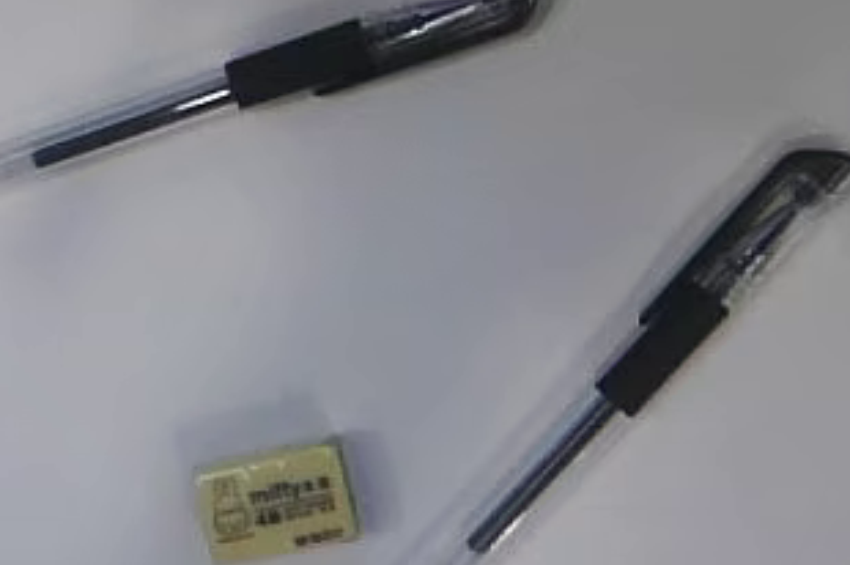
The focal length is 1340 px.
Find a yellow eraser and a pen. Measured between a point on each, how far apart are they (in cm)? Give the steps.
Yellow eraser: at (281, 500), depth ≈ 28.7 cm
Pen: at (804, 176), depth ≈ 27.5 cm
Difference in the image plane ≈ 12.6 cm
Depth difference = 28.7 - 27.5 = 1.2 cm
Straight-line distance = √(difference in the image plane² + depth difference²) = √(12.6² + 1.2²) = 12.7 cm
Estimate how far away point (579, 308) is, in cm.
28.7
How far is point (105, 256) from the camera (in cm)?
29.7
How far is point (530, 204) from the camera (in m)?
0.286
